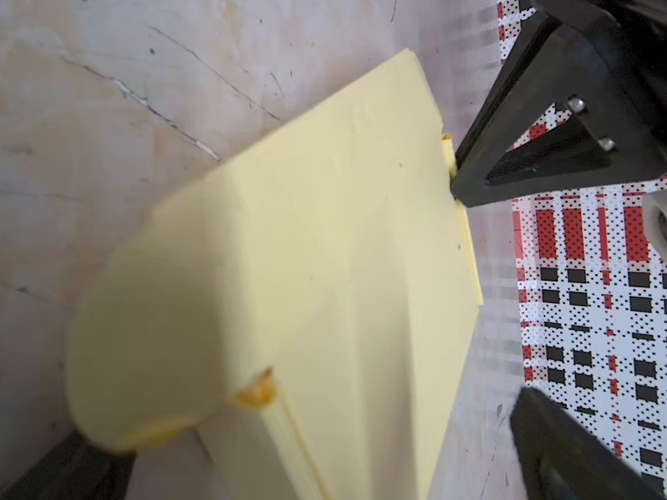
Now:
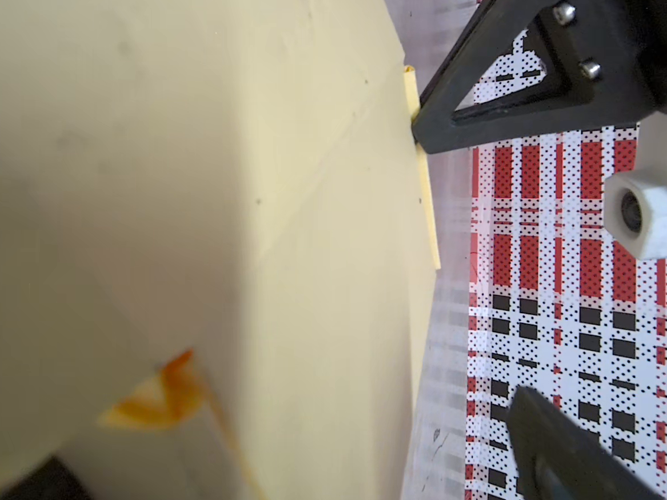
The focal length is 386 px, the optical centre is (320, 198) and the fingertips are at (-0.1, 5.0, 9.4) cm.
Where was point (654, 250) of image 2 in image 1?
out of view
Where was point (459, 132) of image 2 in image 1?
[493, 191]
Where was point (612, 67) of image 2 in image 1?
[625, 141]
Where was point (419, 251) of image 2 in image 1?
[461, 289]
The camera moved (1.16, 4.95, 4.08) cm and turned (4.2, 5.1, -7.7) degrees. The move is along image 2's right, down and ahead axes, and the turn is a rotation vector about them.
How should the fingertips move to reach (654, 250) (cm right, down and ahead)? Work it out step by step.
Match in image 1: out of view, so can't triangulate
Depth: about 16.3 cm
Right of the camera = (x - centre x) * depth / focal length = (654 - 320) * 16.3 / 386 = 14.1 cm
Down from the camera = (y - centre y) * depth / focal length = (250 - 198) * 16.3 / 386 = 2.2 cm
Offset = (right, down, depth) - fingertips = (14.1, 2.2, 16.3) - (-0.1, 5.0, 9.4) = (14.2, -2.8, 6.9) cm
Between the fingers? no
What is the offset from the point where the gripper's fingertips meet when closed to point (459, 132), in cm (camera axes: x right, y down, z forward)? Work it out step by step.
Match in image 1: (493, 191)
Lens distortion: small
Without the rotation = (493, 191) rotated by (-4.2, -5.1, 7.7) degrees = (451, 239)
Parallax in y = 239 - 132 = 107 px
Pixels from centre = 239 - 198 = 41 px
Depth = (focal length * move down - pixels from centre * move ahead) / parallax = (386 * 4.95 - 41 * 4.08) / 107 = (1910.7 - 167.28) / 107 = 1743.42 / 107 = 16.3 cm
Right of the camera: about 5.9 cm
Down from the camera: about -2.6 cm
Offset = (right, down, depth) - fingertips = (5.9, -2.6, 16.3) - (-0.1, 5.0, 9.4) = (6.0, -7.6, 6.9) cm
Between the fingers? no
